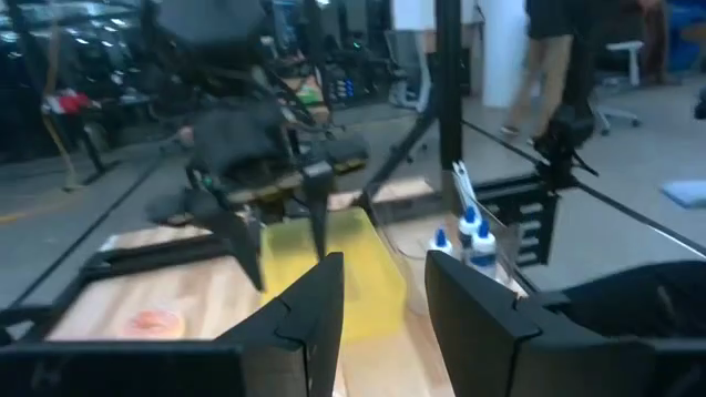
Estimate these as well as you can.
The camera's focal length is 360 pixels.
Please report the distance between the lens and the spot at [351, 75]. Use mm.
2153 millimetres
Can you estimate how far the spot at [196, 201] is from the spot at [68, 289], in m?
0.552 metres
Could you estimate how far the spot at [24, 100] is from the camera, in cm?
399.6 centimetres
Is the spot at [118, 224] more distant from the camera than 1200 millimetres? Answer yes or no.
Yes
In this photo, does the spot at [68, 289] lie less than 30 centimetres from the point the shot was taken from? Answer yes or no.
No
